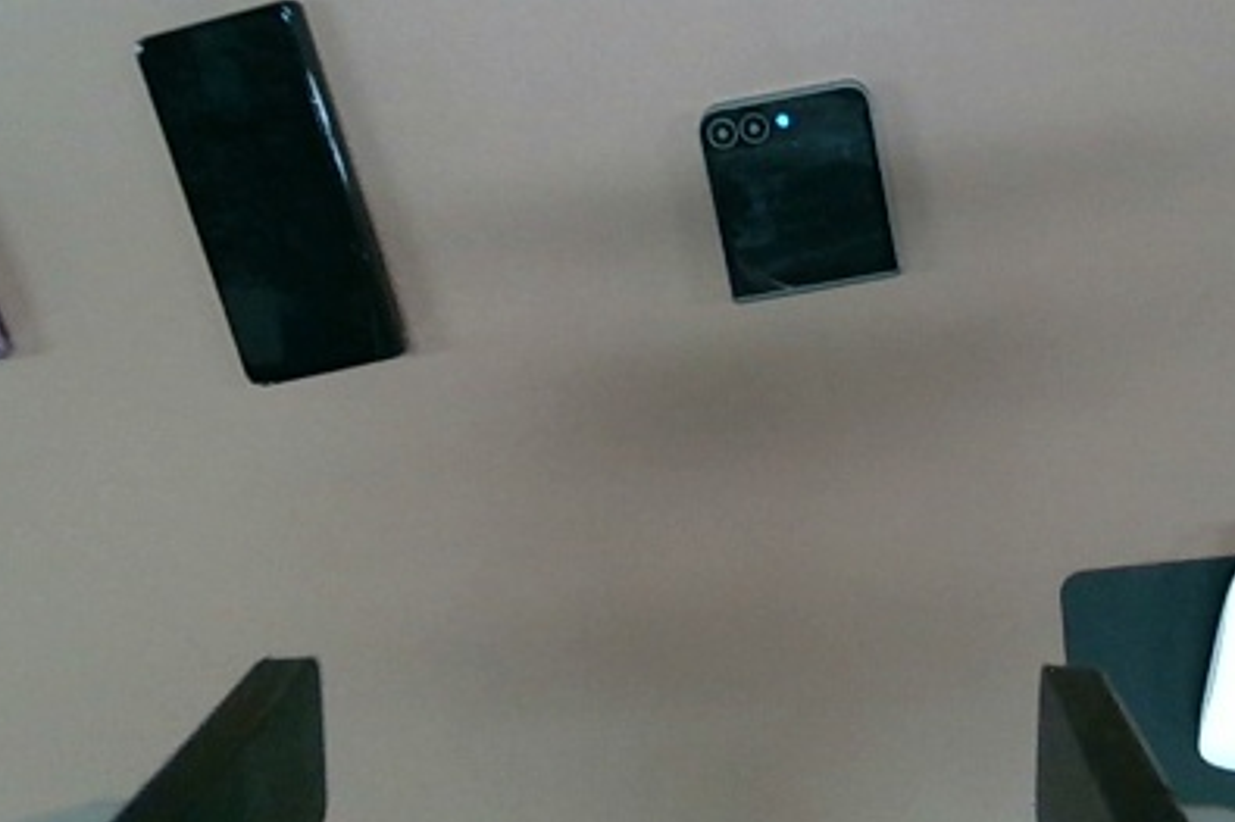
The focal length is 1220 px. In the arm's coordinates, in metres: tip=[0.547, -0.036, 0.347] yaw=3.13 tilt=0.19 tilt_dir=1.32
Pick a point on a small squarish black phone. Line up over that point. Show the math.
Small squarish black phone: pixel (795, 195)
Going straight down, the gripper lands at: (772, 159)
Gap right in the image: about 0.009 m
Gap up in the image: about -0.015 m
Image right, in the arm's axes = (cos(yaw), sin(yaw)) = (cos(3.13), sin(3.13)) = (-1.000, 0.012)
Image up, in the arm's axes = (-sin(yaw), cos(yaw)) = (-0.012, -1.000)
Move = gap right * image right + gap up * image up = 0.009 * (-1.000, 0.012) + (-0.015) * (-0.012, -1.000) = (-0.009, 0.015) m
New position = tip + move = (0.547, -0.036) + (-0.009, 0.015) = (0.538, -0.021) m
Distance to move = sqrt((-0.009)^2 + 0.015^2) = 0.017 m
Lined up before moving (within 0.02 m)? 0.017 < 0.02, so yes
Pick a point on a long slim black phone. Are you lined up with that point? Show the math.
Long slim black phone: pixel (270, 189)
Going straight down, the gripper lands at: (772, 159)
Gap right in the image: about -0.212 m
Gap up in the image: about -0.009 m
Image right, in the arm's axes = (cos(yaw), sin(yaw)) = (cos(3.13), sin(3.13)) = (-1.000, 0.012)
Image up, in the arm's axes = (-sin(yaw), cos(yaw)) = (-0.012, -1.000)
Move = gap right * image right + gap up * image up = -0.212 * (-1.000, 0.012) + (-0.009) * (-0.012, -1.000) = (0.212, 0.006) m
New position = tip + move = (0.547, -0.036) + (0.212, 0.006) = (0.759, -0.030) m
Distance to move = sqrt(0.212^2 + 0.006^2) = 0.212 m
Lined up (within 0.02 m)? 0.212 >= 0.02, so no
